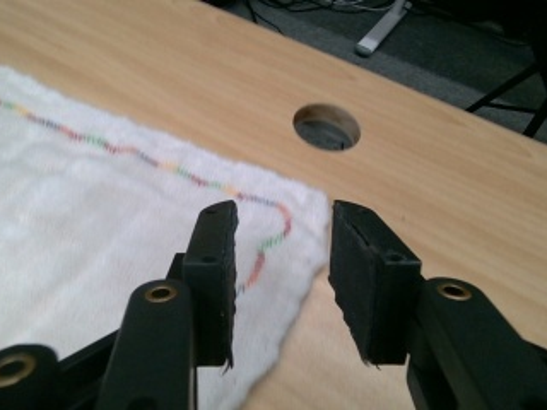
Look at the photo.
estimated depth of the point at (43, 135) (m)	0.230
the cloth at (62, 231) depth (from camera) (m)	0.195
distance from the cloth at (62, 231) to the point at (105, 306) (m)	0.052
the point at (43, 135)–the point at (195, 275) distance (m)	0.216
